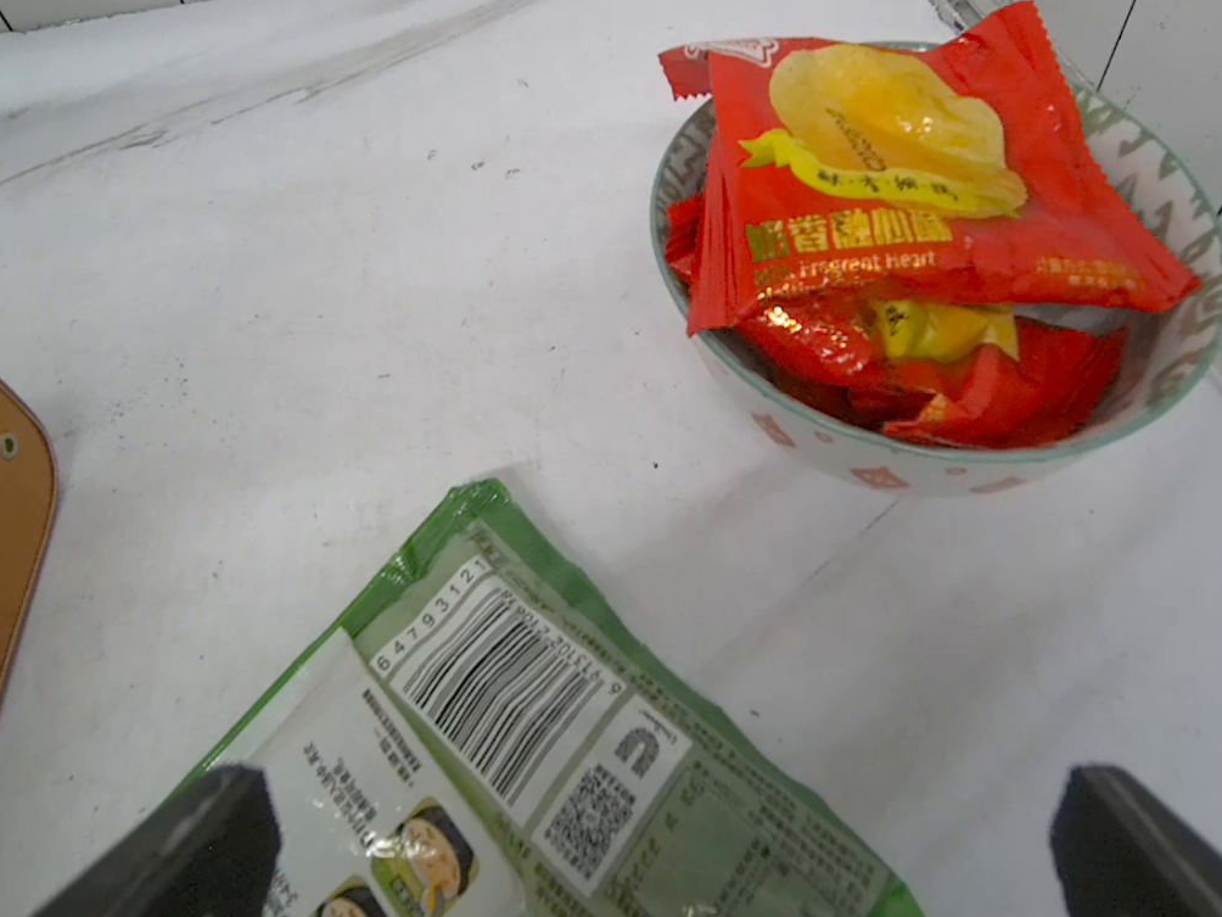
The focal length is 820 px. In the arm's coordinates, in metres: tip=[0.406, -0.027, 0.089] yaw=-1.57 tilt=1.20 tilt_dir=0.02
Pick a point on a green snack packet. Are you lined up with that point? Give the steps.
Green snack packet: at (576, 778)
Going straight down, the gripper lands at: (686, 916)
Offset right in the picture ~ -0.020 m
Offset up in the picture ~ 0.020 m
Picture right, in the arm's axes = (cos(yaw), sin(yaw)) = (cos(-1.57), sin(-1.57)) = (0.001, -1.000)
Picture up, in the arm's axes = (-sin(yaw), cos(yaw)) = (1.000, 0.001)
Move = offset right * picture right + offset up * picture up = -0.020 * (0.001, -1.000) + 0.020 * (1.000, 0.001) = (0.020, 0.020) m
New position = tip + move = (0.406, -0.027) + (0.020, 0.020) = (0.426, -0.007) m
Length of the move = sqrt(0.020**2 + 0.020**2) = 0.028 m
Lined up (within 0.02 m)? 0.028 >= 0.02, so no
